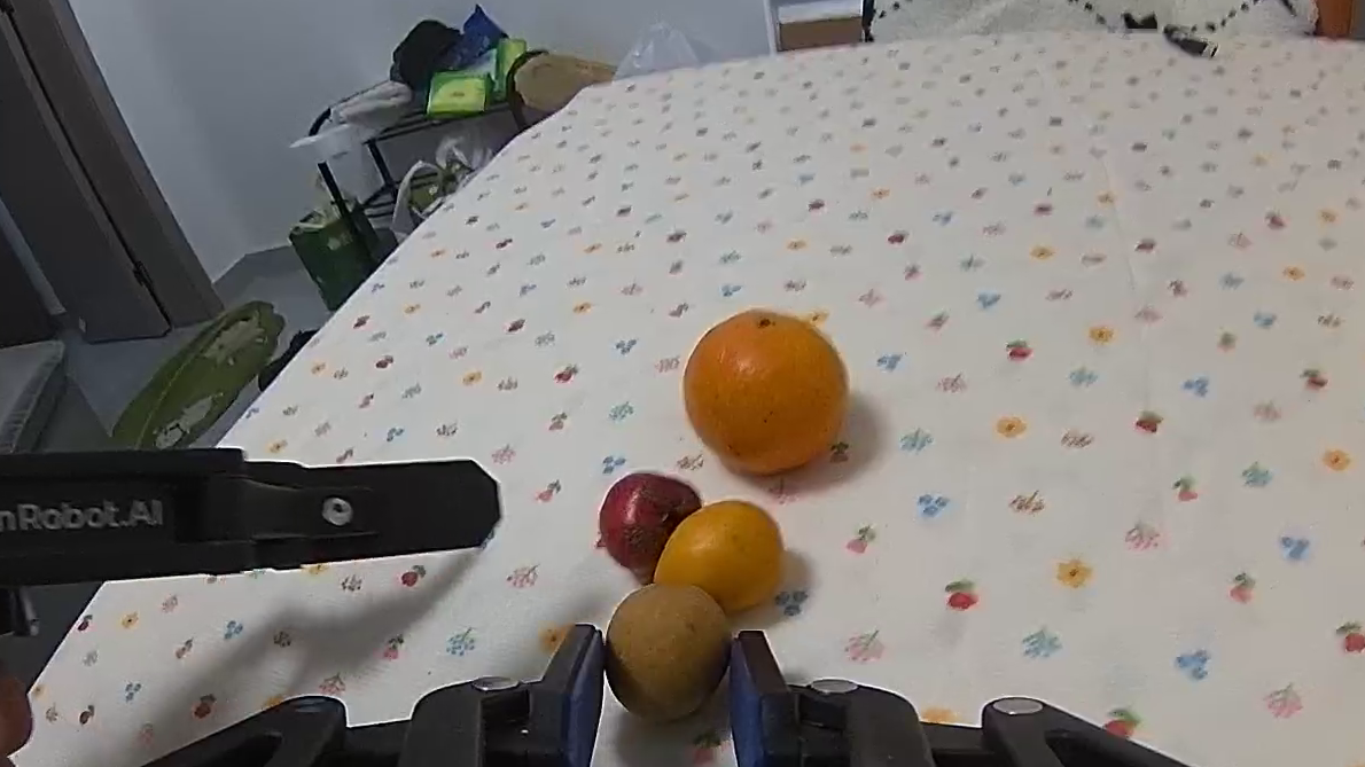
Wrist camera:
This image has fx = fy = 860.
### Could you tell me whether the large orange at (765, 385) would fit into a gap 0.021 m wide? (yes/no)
no

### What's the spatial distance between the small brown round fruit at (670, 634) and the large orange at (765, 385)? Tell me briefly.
Somewhere around 0.079 m.

